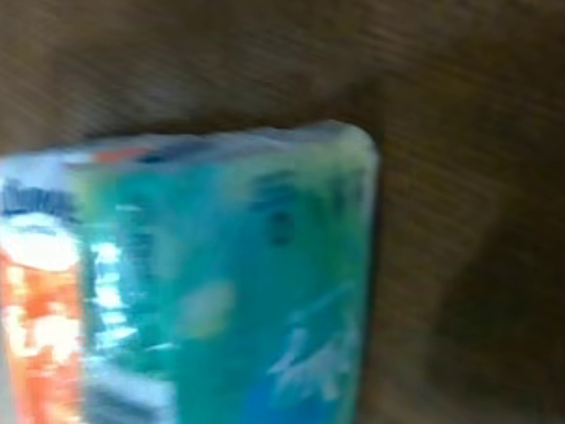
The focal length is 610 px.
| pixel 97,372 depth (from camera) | 8.0 cm |
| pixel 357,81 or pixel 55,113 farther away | pixel 55,113 |
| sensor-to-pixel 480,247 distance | 10.4 cm |
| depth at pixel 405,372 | 11.5 cm |
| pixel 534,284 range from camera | 10.1 cm |
